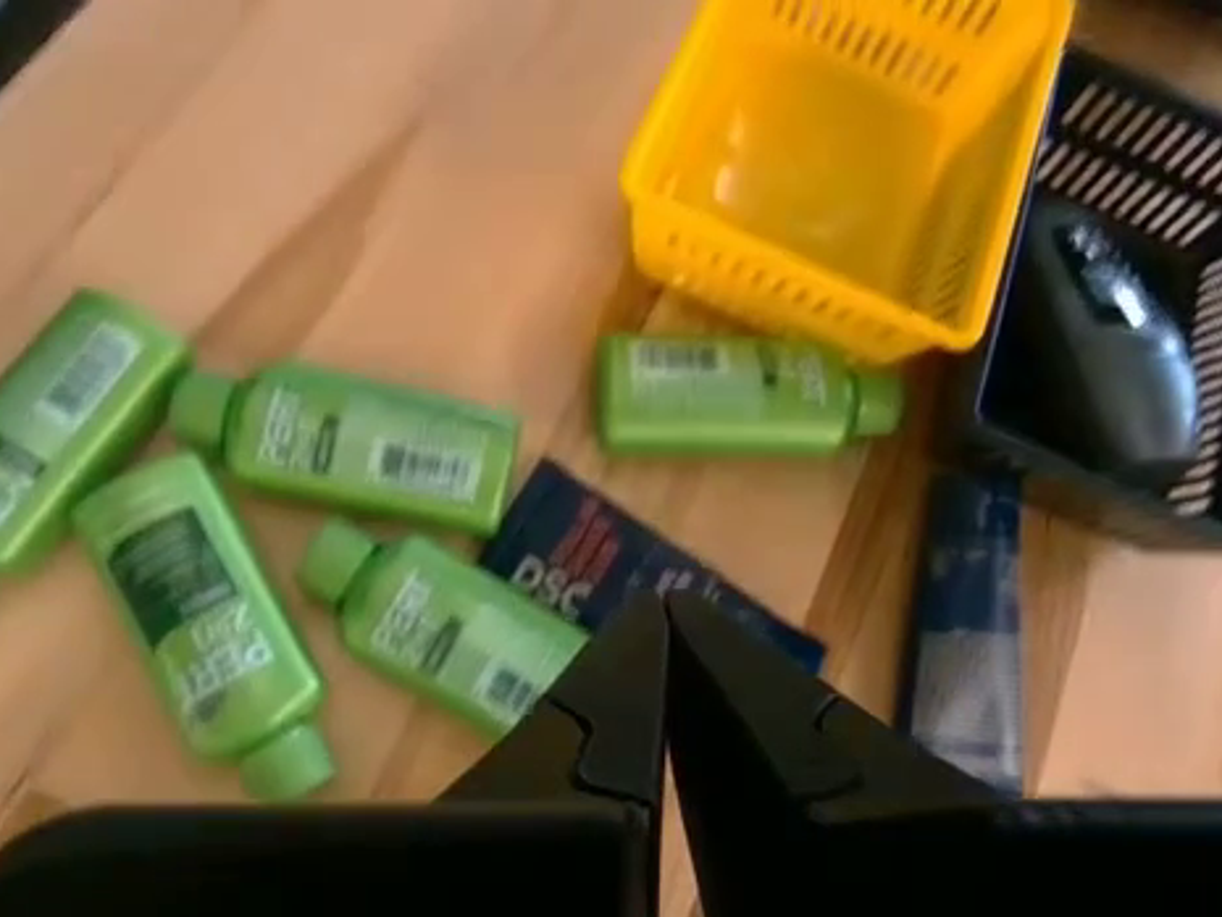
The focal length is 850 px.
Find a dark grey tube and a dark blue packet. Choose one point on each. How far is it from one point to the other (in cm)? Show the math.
Dark grey tube: at (960, 626), depth ≈ 25.3 cm
Dark blue packet: at (603, 563), depth ≈ 25.0 cm
Gap in the image plane ≈ 10.9 cm
Depth gap = 25.3 - 25.0 = 0.3 cm
Distance = √(gap in the image plane² + depth gap²) = √(10.9² + 0.3²) = 10.9 cm
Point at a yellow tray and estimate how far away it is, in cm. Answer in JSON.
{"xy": [852, 158], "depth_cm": 32.3}
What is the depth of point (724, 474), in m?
0.278
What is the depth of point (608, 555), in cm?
25.0
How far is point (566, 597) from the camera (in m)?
0.247
